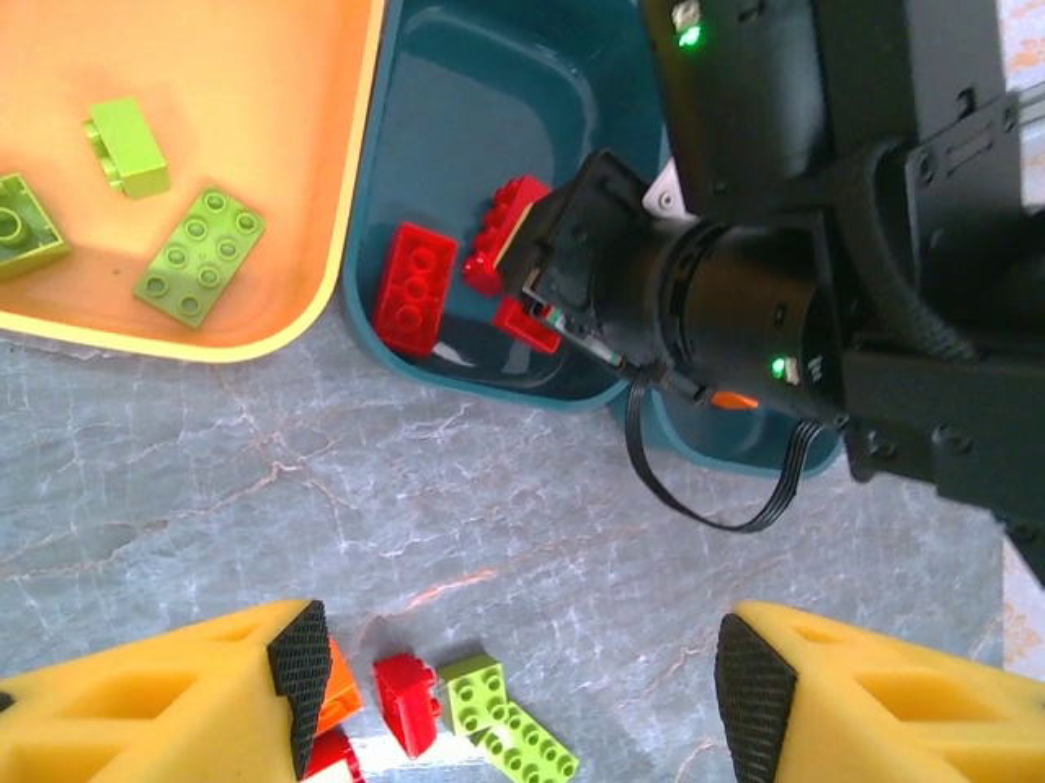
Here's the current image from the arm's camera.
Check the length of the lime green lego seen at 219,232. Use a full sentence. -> In real life, the lime green lego seen at 219,232 is about 6.3 cm long.
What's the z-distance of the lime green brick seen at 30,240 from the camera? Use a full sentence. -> The z-distance from the camera to the lime green brick seen at 30,240 is 26.6 cm.
